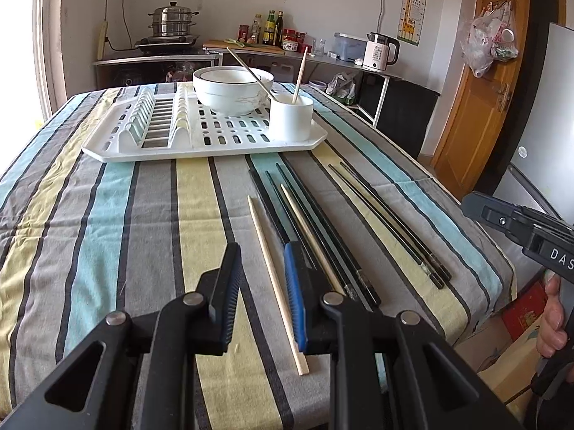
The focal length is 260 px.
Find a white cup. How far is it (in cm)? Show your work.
Position in the image: (289, 121)
Edge pixels: (270, 115), (311, 121)
Span in pixels = sqrt((311 - 270)^2 + (121 - 115)^2) = 41 px
Actual span: about 6.3 cm
Depth = focal length * actual span / span in pixels = 260 * 6.3 / 41 = 40.0 cm
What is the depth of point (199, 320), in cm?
6.9
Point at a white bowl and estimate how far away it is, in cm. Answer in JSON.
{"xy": [226, 89], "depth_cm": 39.7}
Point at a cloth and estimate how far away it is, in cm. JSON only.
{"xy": [71, 240], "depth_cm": 19.6}
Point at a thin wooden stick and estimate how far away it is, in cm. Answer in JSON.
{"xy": [301, 362], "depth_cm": 14.0}
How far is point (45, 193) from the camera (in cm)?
24.0
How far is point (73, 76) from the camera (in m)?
0.935
